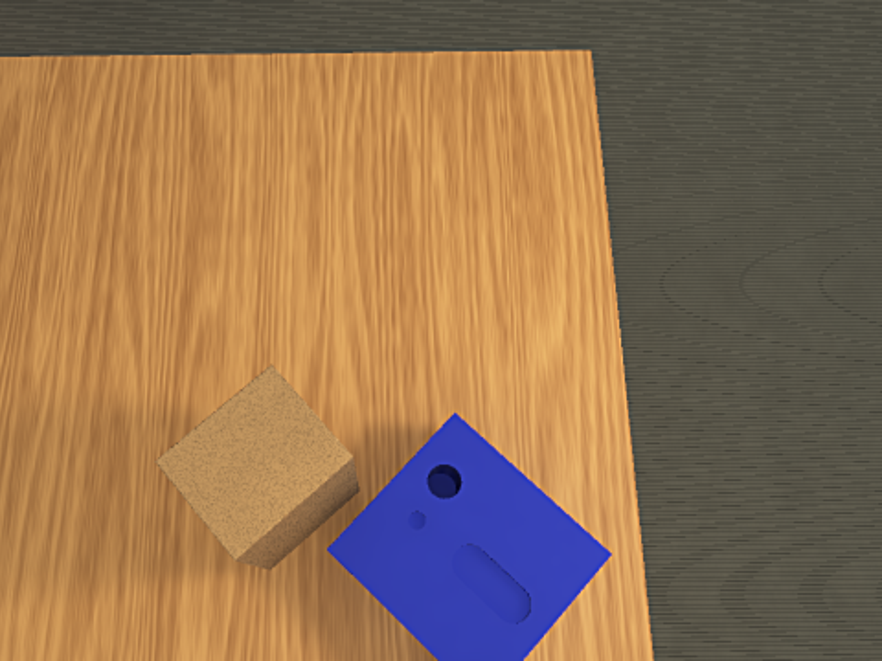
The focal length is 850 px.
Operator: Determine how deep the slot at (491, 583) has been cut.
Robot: approximately 5mm
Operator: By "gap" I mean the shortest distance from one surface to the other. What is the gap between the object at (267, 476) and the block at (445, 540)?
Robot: approximately 19mm
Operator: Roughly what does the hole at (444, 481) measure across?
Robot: approximately 27mm
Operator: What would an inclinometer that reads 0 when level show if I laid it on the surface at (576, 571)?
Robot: approximately 0°
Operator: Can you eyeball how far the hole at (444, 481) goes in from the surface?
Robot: approximately 50mm
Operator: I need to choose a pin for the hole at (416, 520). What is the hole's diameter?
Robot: approximately 14mm
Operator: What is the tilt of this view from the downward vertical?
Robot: approximately 18°
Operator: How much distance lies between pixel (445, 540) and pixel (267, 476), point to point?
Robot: approximately 170mm
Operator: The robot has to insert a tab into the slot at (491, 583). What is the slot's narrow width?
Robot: approximately 28mm
